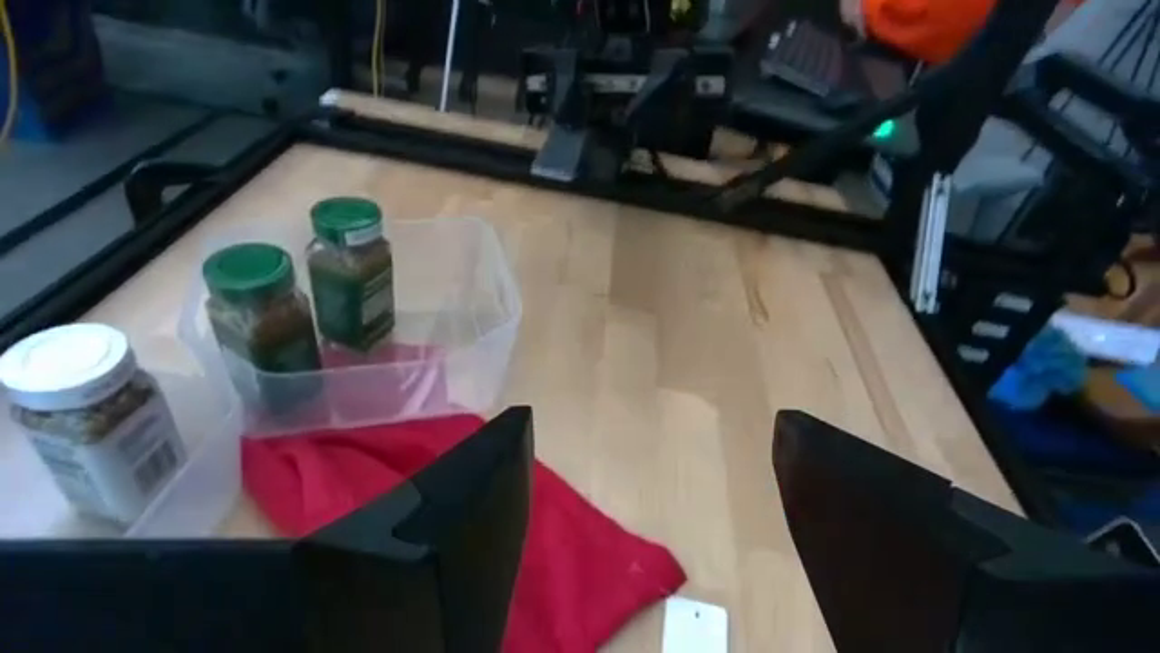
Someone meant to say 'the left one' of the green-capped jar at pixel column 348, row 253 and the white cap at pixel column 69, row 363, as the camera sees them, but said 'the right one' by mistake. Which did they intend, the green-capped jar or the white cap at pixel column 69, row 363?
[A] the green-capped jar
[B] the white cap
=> [B]
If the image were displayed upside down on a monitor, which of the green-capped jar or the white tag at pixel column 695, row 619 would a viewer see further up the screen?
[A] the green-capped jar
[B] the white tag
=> [B]
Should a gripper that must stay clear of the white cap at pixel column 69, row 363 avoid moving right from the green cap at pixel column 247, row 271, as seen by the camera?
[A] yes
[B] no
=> [B]
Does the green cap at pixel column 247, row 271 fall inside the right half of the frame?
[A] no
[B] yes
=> [A]
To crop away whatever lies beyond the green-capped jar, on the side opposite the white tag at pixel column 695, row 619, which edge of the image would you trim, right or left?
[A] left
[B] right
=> [A]
